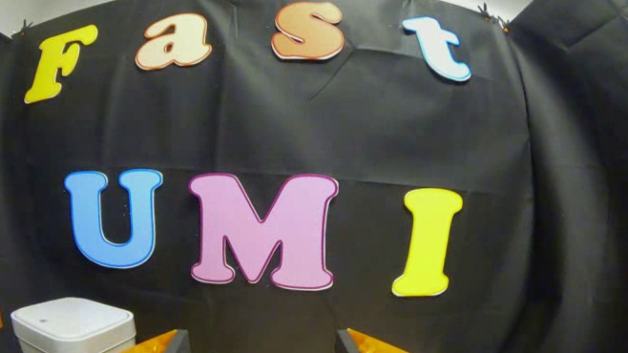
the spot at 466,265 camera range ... 27 in.
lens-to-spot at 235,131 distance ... 28 in.
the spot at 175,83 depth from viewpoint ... 29 in.
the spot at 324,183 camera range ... 28 in.
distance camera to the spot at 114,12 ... 28 in.
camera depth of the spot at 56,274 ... 24 in.
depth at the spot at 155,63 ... 28 in.
